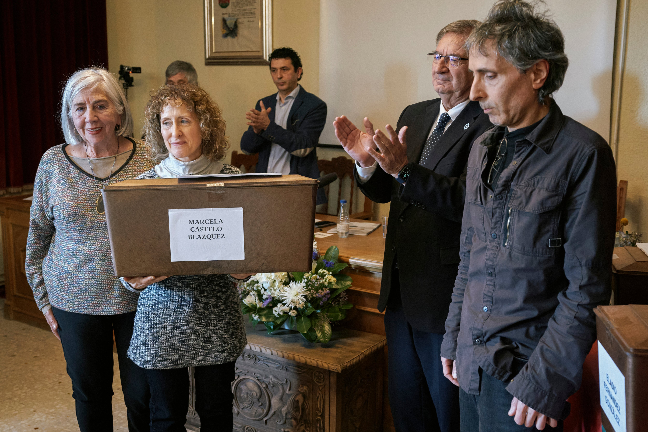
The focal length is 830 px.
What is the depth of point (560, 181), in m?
2.097
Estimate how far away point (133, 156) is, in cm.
295.4
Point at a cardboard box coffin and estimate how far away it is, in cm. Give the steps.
Position in the image: (260, 224)
Edges: (108, 226), (314, 218)
Span in the image = √((314 − 108)² + (226 − 218)²) = 206 px
True span ≈ 58.5 cm
Depth = focal length × true span / span in the image = 830 × 58.5 / 206 = 235.7 cm
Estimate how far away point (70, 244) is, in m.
2.845
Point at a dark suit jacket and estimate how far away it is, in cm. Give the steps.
Position in the image: (426, 214)
Edges: (413, 326), (440, 99)
Span in the image = √((440 − 413)² + (326 − 99)²) = 229 px
True span ≈ 73.5 cm
Depth = focal length × true span / span in the image = 830 × 73.5 / 229 = 266.4 cm
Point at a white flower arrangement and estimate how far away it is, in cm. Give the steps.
Position in the image: (299, 298)
Edges: (241, 308), (350, 285)
Span in the image = √((350 − 241)² + (308 − 285)²) = 111 px
True span ≈ 44.4 cm
Depth = focal length × true span / span in the image = 830 × 44.4 / 111 = 332.0 cm
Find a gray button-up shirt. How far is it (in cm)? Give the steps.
Position in the image: (534, 263)
Edges: (514, 395), (558, 107)
Span in the image = √((558 − 514)² + (395 − 107)²) = 291 px
True span ≈ 74.9 cm
Depth = focal length × true span / span in the image = 830 × 74.9 / 291 = 213.6 cm
